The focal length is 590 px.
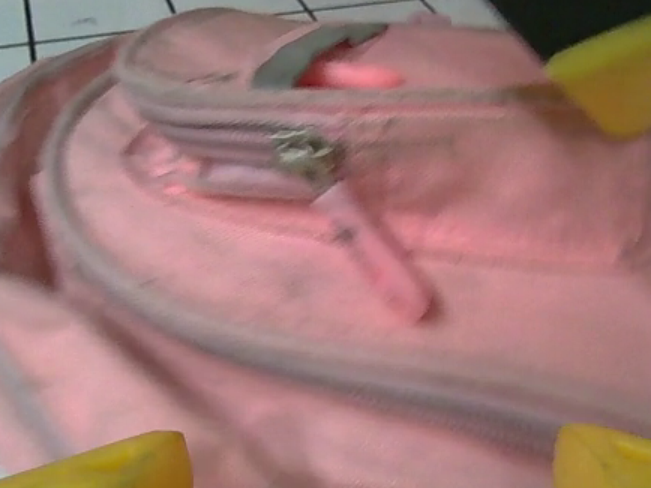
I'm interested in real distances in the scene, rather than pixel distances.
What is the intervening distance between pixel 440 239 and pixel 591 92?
5.1 centimetres

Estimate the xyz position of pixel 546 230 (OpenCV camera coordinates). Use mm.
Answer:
(49, -3, 128)

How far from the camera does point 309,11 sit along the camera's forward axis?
46.5cm

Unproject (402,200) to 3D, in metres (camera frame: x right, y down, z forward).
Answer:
(0.017, -0.009, 0.127)

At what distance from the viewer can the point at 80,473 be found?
0.078 meters

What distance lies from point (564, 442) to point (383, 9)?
0.446m

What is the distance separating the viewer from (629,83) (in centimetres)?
8.7

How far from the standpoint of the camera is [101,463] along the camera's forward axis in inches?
3.20

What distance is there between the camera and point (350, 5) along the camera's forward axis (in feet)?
1.569

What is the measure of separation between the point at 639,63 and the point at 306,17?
41.1 centimetres

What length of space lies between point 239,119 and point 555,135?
66mm

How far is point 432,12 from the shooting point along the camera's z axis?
1.555ft

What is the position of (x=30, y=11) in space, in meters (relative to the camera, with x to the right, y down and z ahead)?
(-0.216, -0.171, 0.441)

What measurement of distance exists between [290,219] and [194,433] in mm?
51

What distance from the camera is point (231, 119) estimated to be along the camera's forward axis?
5.04 inches

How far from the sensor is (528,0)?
0.249 ft

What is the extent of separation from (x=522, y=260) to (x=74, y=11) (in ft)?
1.401

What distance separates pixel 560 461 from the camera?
0.088 metres
